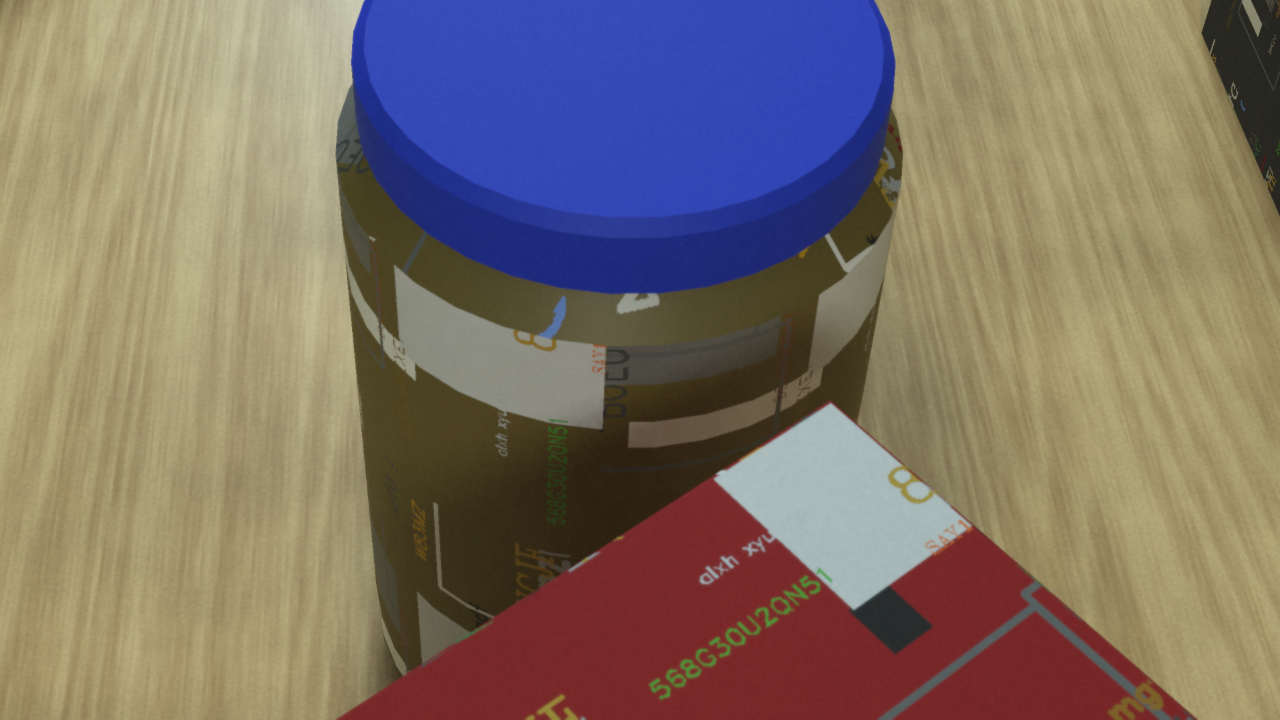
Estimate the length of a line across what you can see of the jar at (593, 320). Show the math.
Actual size ≈ 8.4 cm
Edges: (353, 340), (880, 298)
Apparent size = √((880 - 353)² + (340 - 298)²) = 529 px
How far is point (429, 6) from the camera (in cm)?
31.0
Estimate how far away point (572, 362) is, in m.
0.296
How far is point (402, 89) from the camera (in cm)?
29.7
